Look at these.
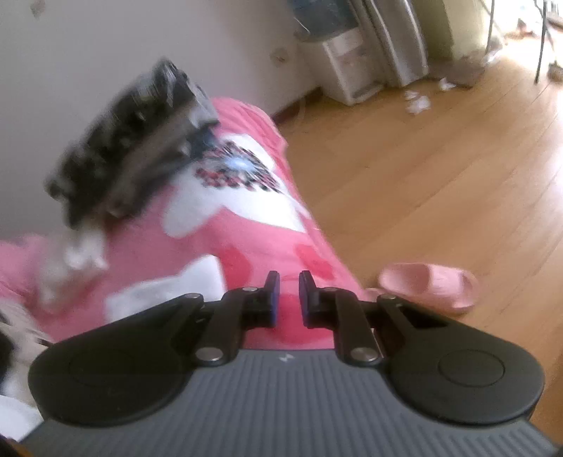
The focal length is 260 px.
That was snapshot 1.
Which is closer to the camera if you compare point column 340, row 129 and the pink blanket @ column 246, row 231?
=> The pink blanket @ column 246, row 231 is closer to the camera.
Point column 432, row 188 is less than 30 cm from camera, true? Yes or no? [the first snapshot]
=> No.
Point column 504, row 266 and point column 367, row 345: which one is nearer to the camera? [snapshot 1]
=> Pretty sure it's point column 367, row 345.
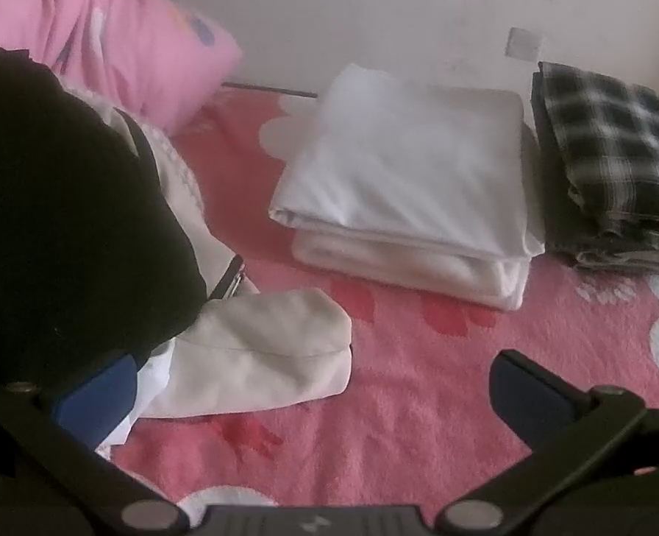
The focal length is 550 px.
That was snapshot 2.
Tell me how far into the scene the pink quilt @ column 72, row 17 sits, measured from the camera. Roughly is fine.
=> Approximately 48 cm.
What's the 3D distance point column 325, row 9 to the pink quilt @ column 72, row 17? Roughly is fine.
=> They're about 113 cm apart.
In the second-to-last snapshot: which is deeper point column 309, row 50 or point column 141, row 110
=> Point column 309, row 50 is further away.
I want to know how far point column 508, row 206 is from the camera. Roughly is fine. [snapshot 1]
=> Looks like 58 cm.
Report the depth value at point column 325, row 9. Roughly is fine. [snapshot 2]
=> Depth: 146 cm.
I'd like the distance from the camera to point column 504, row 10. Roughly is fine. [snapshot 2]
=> Depth: 134 cm.
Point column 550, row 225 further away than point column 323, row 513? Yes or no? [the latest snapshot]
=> Yes.
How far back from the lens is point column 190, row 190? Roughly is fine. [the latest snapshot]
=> It's 48 cm away.
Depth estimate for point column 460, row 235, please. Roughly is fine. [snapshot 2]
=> I'd say 49 cm.
